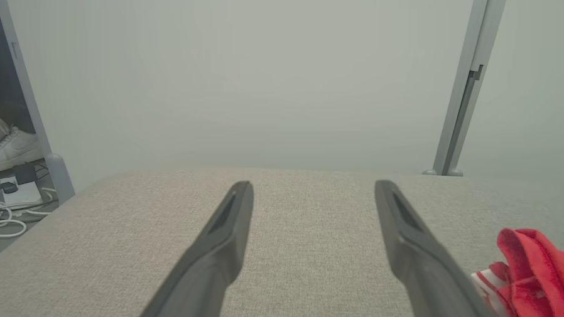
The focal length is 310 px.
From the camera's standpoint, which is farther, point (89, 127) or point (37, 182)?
point (37, 182)

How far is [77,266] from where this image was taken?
0.30 m

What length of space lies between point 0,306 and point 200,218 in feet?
0.58

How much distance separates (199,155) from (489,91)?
0.72 m

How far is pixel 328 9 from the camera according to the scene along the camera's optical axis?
63.9 cm

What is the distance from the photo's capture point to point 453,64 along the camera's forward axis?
0.66 metres

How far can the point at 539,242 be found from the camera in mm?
197

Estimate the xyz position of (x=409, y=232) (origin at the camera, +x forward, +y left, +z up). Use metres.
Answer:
(0.077, -0.034, -0.020)

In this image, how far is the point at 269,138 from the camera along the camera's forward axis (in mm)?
769

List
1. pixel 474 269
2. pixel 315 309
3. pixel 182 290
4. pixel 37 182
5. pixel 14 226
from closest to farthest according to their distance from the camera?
pixel 182 290, pixel 315 309, pixel 474 269, pixel 14 226, pixel 37 182

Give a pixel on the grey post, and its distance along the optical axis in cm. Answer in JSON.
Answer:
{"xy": [470, 73], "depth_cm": 66.8}

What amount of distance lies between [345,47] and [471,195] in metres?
0.42

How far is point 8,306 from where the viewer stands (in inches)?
10.30

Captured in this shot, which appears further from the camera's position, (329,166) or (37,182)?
(37,182)

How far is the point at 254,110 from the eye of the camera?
2.440 feet

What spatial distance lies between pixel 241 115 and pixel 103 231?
0.45m

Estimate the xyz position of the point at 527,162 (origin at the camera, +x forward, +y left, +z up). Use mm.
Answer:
(730, -646, -10)

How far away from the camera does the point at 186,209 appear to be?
14.79 inches
